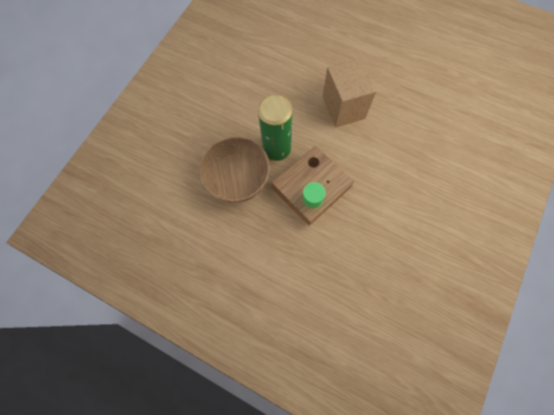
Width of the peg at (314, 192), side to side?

4 centimeters.

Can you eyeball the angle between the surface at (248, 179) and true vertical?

90 degrees.

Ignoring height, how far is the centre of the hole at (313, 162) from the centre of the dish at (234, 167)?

14 centimeters.

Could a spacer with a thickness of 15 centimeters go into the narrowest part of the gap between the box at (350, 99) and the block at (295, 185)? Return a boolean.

False

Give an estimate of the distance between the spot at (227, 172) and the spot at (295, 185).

13 centimeters.

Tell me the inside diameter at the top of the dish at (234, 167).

12 centimeters.

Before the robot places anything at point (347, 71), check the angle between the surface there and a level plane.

0 degrees.

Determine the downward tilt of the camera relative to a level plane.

72 degrees.

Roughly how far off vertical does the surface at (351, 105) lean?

0 degrees.

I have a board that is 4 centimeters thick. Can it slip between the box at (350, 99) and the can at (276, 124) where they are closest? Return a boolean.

True

